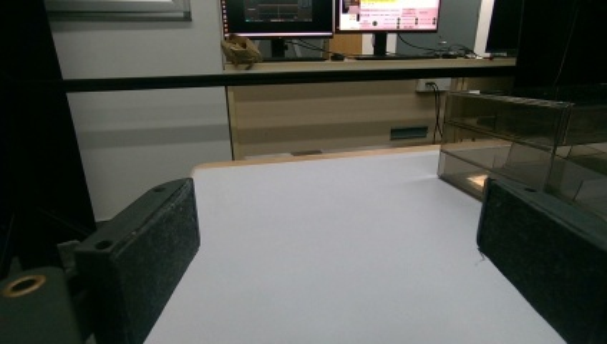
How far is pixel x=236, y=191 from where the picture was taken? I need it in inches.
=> Approximately 13.9 inches.
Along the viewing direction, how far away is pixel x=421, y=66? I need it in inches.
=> The depth is 52.2 inches.
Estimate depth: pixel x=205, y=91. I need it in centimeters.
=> Around 129.9 centimeters.
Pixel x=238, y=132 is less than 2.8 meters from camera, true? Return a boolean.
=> true
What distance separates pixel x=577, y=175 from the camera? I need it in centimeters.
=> 24.4 centimeters.
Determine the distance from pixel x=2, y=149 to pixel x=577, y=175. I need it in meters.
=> Estimated: 1.224 meters.
